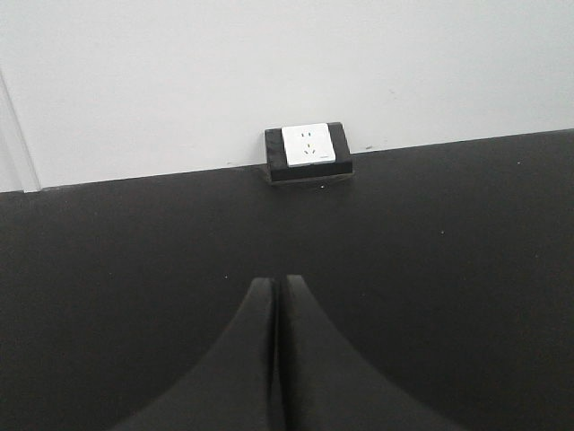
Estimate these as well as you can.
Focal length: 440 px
[request] Distance to point (412, 148) exceeds distance to point (97, 298) by how much? Report lengths in m. No need to be exact. Just the number.
[reply] 0.34
[request] Which is further into the scene, point (352, 361) or point (462, 286)?
[reply] point (462, 286)
[request] Q: distance between point (462, 286) and point (352, 361)? Report lengths in m. No need to be exact. Just the number.
[reply] 0.46
